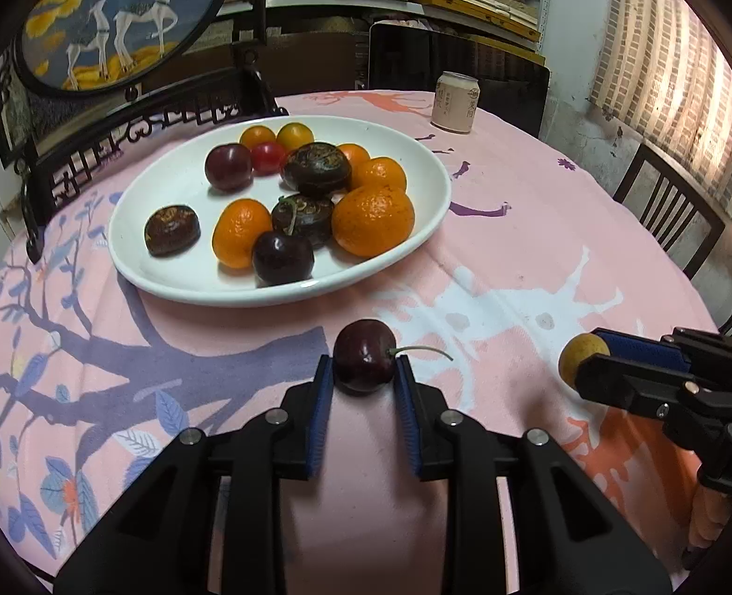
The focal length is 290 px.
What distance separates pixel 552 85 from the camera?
959mm

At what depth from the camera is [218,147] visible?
18.4 centimetres

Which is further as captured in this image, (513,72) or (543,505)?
(513,72)

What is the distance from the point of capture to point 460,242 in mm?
196

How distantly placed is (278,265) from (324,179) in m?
0.063

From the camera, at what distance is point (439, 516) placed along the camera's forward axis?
0.294 feet

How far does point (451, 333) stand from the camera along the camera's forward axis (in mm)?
147

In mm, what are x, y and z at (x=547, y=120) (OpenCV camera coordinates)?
(988, -946, 1108)

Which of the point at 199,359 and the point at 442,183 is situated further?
the point at 442,183

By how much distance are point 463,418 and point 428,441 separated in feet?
0.043

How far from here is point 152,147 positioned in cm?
27.4

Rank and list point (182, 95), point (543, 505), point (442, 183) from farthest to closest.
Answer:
point (182, 95), point (442, 183), point (543, 505)

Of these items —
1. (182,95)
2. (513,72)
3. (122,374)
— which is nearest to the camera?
(122,374)

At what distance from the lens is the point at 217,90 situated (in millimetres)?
283

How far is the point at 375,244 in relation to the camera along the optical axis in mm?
143

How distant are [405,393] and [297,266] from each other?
0.073m

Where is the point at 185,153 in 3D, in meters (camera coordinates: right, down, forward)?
(-0.174, -0.137, 0.213)

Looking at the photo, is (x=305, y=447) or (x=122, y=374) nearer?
(x=305, y=447)

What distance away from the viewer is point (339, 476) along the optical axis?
10.0 cm

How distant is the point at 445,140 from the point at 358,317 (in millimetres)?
295

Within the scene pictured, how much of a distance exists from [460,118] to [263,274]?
1.229 feet

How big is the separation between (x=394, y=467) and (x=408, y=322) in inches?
2.90

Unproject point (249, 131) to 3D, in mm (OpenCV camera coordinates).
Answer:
(-108, -154, 219)
